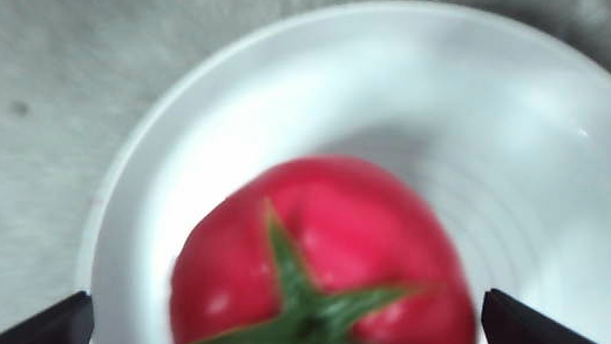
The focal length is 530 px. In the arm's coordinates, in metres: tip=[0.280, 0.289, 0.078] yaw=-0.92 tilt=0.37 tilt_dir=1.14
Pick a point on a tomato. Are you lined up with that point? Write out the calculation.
Tomato: at (324, 312)
Where the gripper would land: (291, 307)
Offset right in the picture ≈ 0.010 m
Offset up in the picture ≈ 0.006 m
Picture right, in the arm's axes = (cos(yaw), sin(yaw)) = (cos(-0.92), sin(-0.92)) = (0.606, -0.796)
Picture up, in the arm's axes = (-sin(yaw), cos(yaw)) = (0.796, 0.606)
Move = offset right × picture right + offset up × picture up = 0.010 × (0.606, -0.796) + 0.006 × (0.796, 0.606) = (0.011, -0.004) m
Goal = tip + move = (0.280, 0.289) + (0.011, -0.004) = (0.291, 0.285) m
Distance to move = √(0.011² + (-0.004)²) = 0.012 m
Lined up (within 0.02 m)? 0.012 < 0.02, so yes
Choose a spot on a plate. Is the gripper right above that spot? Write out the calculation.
Plate: at (255, 101)
Where the gripper would land: (291, 307)
Offset right in the picture ≈ -0.019 m
Offset up in the picture ≈ 0.052 m
Picture right, in the arm's axes = (cos(yaw), sin(yaw)) = (cos(-0.92), sin(-0.92)) = (0.606, -0.796)
Picture up, in the arm's axes = (-sin(yaw), cos(yaw)) = (0.796, 0.606)
Move = offset right × picture right + offset up × picture up = -0.019 × (0.606, -0.796) + 0.052 × (0.796, 0.606) = (0.030, 0.047) m
Goal = tip + move = (0.280, 0.289) + (0.030, 0.047) = (0.310, 0.336) m
Distance to move = √(0.030² + 0.047²) = 0.056 m
Lined up (within 0.02 m)? 0.056 ≥ 0.02, so no
